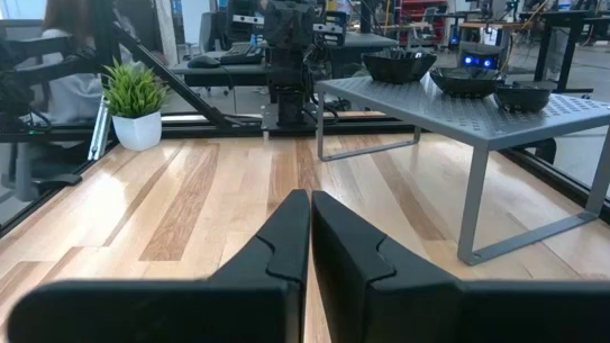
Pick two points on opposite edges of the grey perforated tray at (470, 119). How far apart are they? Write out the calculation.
Real size ≈ 29.8 cm
Opposite edges: (330, 94), (582, 130)
Size in pixels = √((582 − 330)² + (130 − 94)²) = 255 px
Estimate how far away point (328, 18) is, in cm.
58.7
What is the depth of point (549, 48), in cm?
363.7
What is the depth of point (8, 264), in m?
0.386
